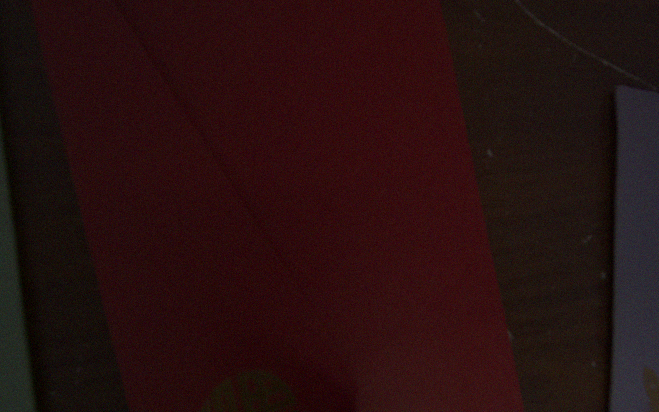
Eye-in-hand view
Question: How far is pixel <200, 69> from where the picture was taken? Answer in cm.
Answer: 9.5 centimetres

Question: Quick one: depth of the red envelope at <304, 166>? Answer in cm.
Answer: 9.8 centimetres

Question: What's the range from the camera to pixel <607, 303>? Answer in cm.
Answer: 11.6 centimetres

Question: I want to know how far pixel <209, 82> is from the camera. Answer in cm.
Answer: 9.6 centimetres

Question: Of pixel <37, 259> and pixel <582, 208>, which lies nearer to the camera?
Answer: pixel <37, 259>

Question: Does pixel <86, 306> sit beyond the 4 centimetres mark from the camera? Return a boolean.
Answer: true

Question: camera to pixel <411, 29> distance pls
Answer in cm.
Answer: 10.8 centimetres

